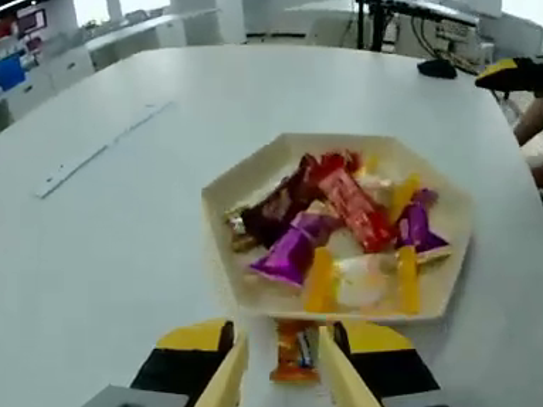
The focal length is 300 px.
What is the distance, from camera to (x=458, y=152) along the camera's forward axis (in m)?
0.310

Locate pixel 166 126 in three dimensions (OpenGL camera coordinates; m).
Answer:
(-0.158, 0.114, -0.421)

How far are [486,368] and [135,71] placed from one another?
0.958 meters

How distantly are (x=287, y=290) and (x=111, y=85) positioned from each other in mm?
757

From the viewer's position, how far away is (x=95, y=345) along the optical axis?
17.2 centimetres

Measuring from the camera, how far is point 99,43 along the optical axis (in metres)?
2.233

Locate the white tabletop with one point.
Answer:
[29, 274]

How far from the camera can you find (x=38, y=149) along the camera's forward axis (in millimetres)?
440

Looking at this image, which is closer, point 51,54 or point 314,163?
point 314,163

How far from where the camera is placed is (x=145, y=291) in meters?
0.208

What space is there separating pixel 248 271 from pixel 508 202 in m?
0.265

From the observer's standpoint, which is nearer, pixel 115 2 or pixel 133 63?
pixel 133 63

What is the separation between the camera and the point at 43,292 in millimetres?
206

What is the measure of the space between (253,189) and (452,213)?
0.177 meters

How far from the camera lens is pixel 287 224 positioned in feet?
0.721

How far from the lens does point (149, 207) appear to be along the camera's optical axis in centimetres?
28.3

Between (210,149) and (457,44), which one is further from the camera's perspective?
(457,44)

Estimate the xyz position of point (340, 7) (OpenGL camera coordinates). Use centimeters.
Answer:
(52.9, 151.5, -192.3)
